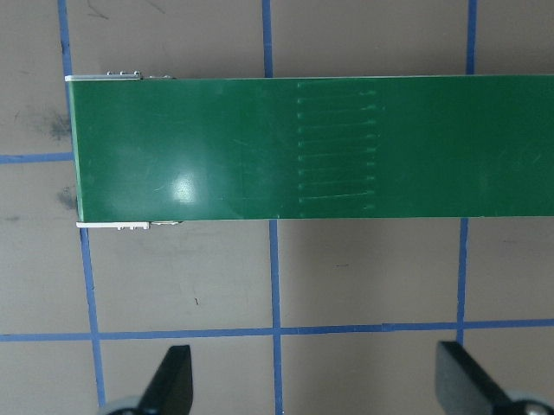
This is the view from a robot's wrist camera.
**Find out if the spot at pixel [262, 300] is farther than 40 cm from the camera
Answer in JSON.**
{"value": true}

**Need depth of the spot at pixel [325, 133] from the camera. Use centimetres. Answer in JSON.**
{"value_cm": 42.3}

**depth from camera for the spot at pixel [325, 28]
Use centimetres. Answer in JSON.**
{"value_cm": 47.5}

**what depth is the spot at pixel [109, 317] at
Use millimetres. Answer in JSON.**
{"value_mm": 526}

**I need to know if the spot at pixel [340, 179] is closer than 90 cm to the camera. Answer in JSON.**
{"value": true}

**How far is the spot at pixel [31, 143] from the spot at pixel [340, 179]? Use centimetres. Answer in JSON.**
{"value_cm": 38.3}

